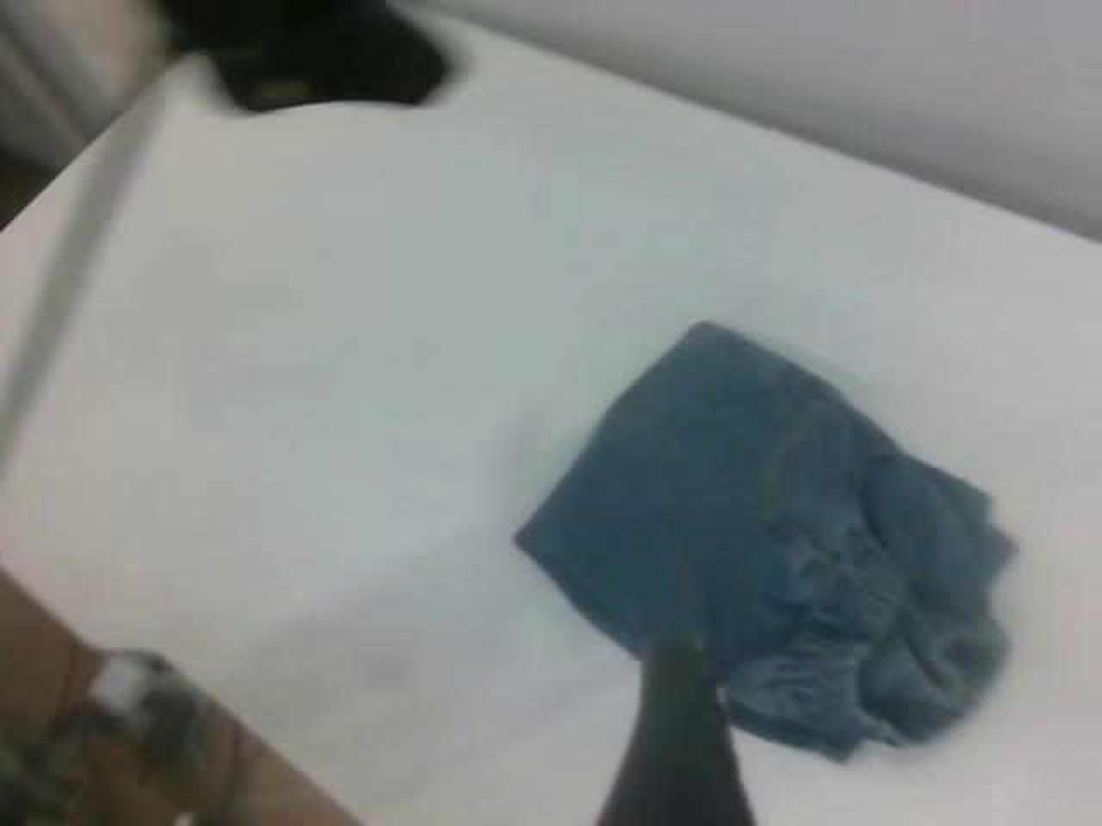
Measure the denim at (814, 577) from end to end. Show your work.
Physical span ~ 26.9 cm
Edge pixels: (599, 426), (981, 695)
Apparent span = sqrt((981 - 599)**2 + (695 - 426)**2) = 467 px
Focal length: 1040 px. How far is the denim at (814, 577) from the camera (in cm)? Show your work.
Depth = focal length * physical span / apparent span = 1040 * 26.9 / 467 = 59.9 cm
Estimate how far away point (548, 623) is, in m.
0.680
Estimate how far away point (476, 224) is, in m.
0.872
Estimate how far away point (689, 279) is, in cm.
79.1
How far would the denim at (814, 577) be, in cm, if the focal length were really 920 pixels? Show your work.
Depth = focal length * physical span / apparent span = 920 * 26.9 / 467 = 53.0 cm
